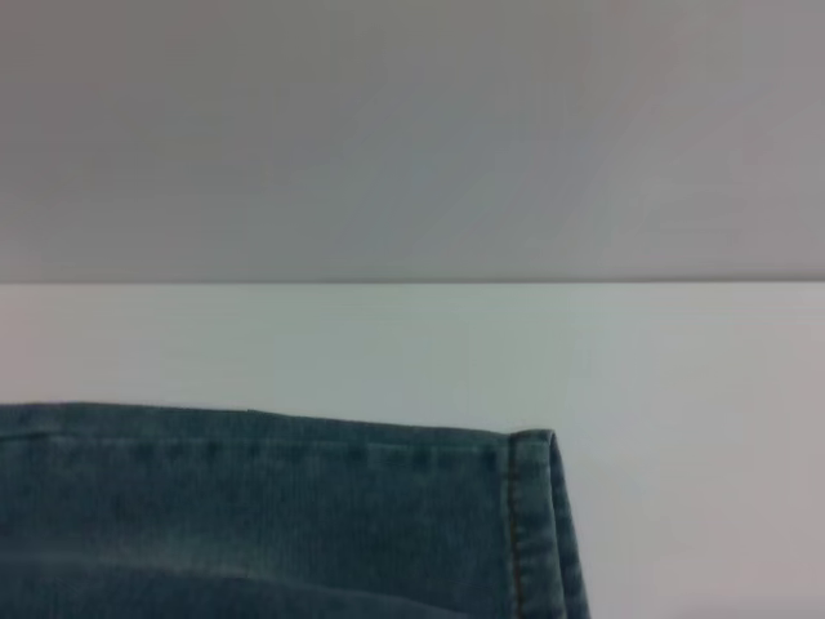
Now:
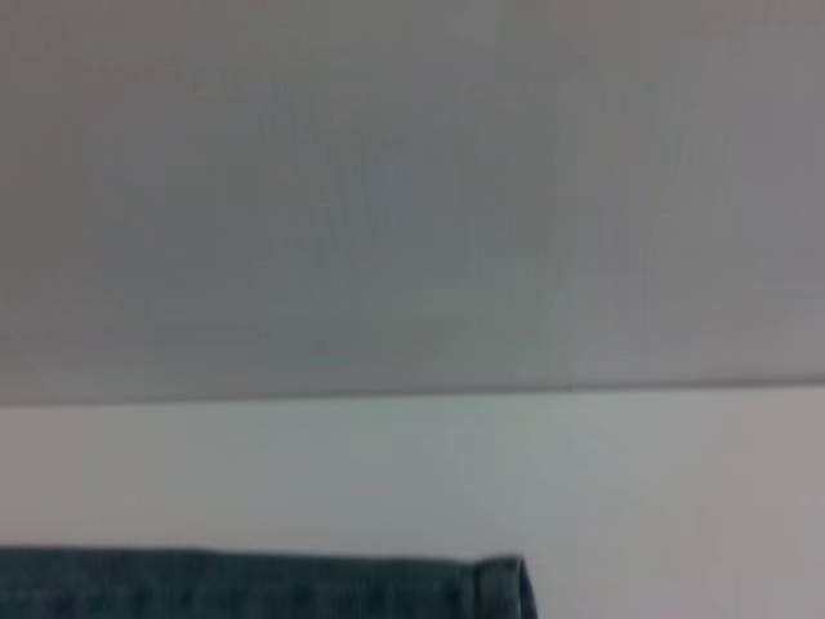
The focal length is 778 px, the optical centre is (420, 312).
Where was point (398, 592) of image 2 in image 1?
[441, 453]
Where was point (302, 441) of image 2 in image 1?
[354, 327]
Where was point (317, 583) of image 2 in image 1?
[369, 443]
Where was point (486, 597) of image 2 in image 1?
[519, 460]
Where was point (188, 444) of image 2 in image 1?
[251, 325]
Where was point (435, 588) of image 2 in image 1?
[473, 451]
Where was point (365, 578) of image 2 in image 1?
[412, 441]
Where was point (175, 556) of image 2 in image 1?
[243, 416]
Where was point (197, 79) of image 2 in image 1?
out of view
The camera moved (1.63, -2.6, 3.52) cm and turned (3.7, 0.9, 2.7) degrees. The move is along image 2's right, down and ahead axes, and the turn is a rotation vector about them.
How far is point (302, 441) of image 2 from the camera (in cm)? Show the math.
Match in image 1: (354, 327)
Lens distortion: small
Corrected for the turn = (354, 327) rotated by (-3.7, -0.9, -2.7) degrees = (343, 381)
Disparity in y = 381 - 441 = -60 px
Pixels from centre = 381 - 312 = 69 px
Depth = (focal length × move down - pixels from centre × move ahead) / disparity = (778 × (-2.6) - 69 × 3.52) / (-60) = (-2022.8 - 242.88) / (-60) = -2265.68 / (-60) = 37.8 cm
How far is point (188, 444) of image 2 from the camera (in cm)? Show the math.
Match in image 1: (251, 325)
Lens distortion: small
Corrected for the turn = (251, 325) rotated by (-3.7, -0.9, -2.7) degrees = (240, 384)
Disparity in y = 384 - 444 = -60 px
Pixels from centre = 384 - 312 = 72 px
Depth = (focal length × move down - pixels from centre × move ahead) / disparity = (778 × (-2.6) - 72 × 3.52) / (-60) = (-2022.8 - 253.44) / (-60) = -2276.24 / (-60) = 37.9 cm
